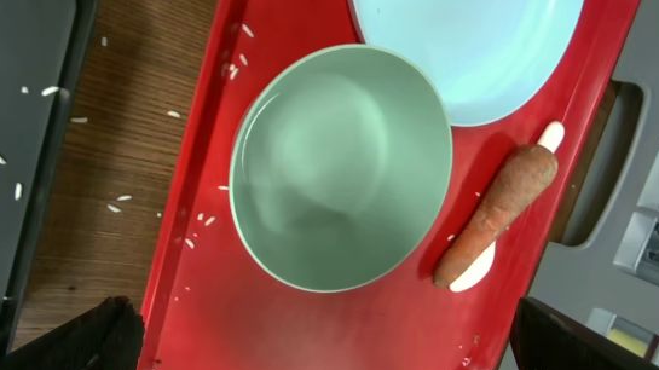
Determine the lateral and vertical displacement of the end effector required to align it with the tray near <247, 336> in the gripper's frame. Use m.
left by 0.048 metres; down by 0.119 metres
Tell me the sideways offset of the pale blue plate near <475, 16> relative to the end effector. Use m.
right by 0.096 metres
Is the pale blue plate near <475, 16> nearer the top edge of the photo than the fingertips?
yes
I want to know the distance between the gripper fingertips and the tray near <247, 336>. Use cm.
about 16.3 centimetres
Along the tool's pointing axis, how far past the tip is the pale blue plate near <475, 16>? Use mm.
about 200 millimetres
